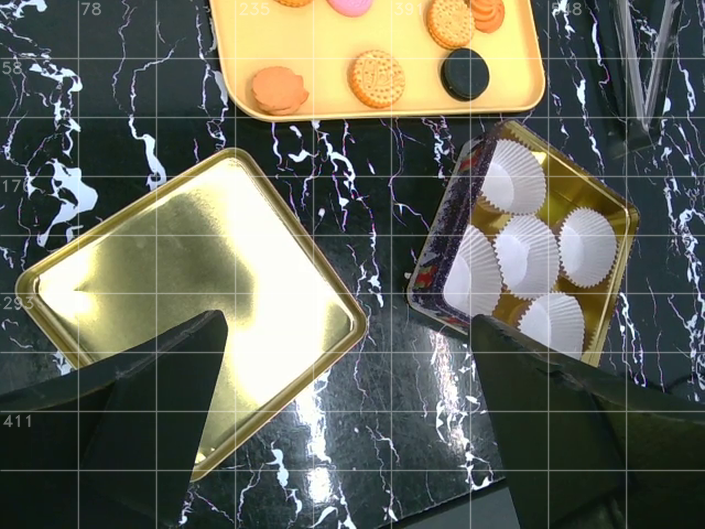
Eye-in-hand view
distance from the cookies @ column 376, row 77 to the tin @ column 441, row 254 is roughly 15.7 centimeters
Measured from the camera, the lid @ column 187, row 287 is 30.5 centimeters away.
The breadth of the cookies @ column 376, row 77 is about 4.8 centimeters.
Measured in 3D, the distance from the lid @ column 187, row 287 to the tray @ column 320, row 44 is 22.3 centimeters.
